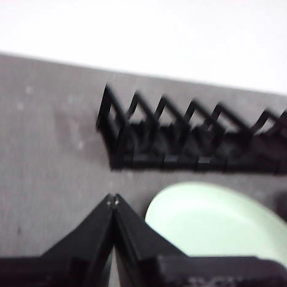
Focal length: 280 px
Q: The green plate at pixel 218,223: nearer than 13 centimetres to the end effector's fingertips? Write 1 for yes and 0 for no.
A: 0
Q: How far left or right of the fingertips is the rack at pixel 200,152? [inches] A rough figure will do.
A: right: 5 inches
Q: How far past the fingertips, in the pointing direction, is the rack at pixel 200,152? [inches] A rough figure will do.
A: 12 inches
